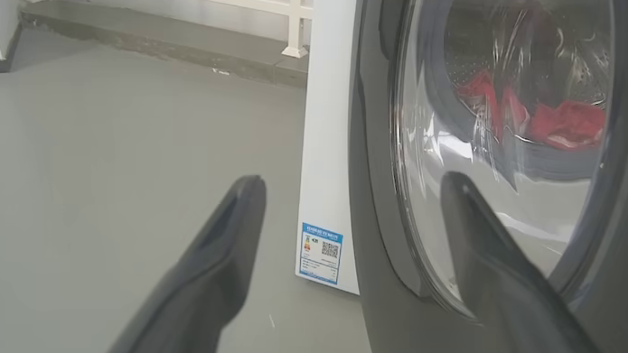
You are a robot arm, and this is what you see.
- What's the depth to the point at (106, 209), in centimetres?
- 95.5 cm.
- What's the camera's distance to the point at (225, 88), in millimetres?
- 1546 mm.
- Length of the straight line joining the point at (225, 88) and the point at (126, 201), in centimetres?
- 67.7 cm.
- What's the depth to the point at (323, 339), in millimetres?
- 704 mm.
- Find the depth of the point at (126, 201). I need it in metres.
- 0.979 m.
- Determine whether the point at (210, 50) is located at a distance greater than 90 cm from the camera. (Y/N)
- Y.
